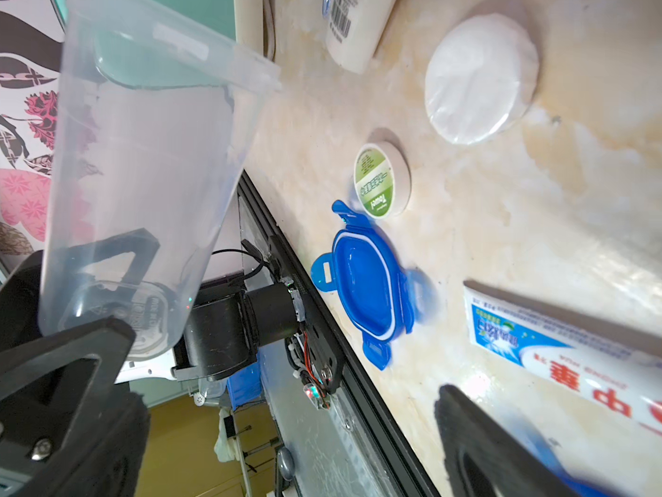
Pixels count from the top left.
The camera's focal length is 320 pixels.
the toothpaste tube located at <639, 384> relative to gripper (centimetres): right by 10.2, up by 0.7, forward by 0.2
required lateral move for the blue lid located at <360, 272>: right
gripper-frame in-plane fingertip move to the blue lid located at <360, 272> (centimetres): right by 5.5, down by 5.9
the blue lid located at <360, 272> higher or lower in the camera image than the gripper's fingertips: higher
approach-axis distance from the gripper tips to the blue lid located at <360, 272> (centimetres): 15.5
